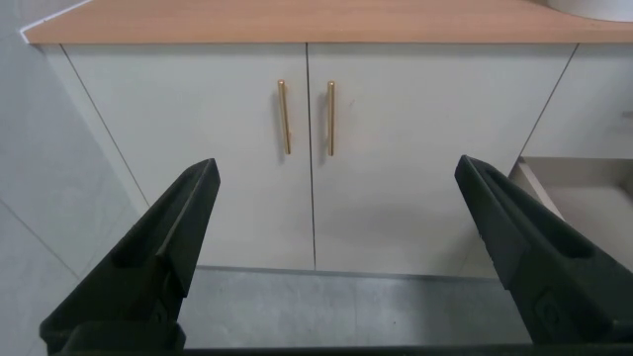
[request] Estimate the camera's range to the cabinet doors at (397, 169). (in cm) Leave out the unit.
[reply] 66.8
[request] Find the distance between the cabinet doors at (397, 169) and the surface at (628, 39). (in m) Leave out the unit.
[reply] 0.392
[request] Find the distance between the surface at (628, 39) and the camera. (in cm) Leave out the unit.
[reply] 46.2
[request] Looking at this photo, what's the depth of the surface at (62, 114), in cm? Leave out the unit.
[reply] 58.8
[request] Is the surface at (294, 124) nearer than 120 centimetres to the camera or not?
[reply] Yes
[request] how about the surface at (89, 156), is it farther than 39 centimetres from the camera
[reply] Yes
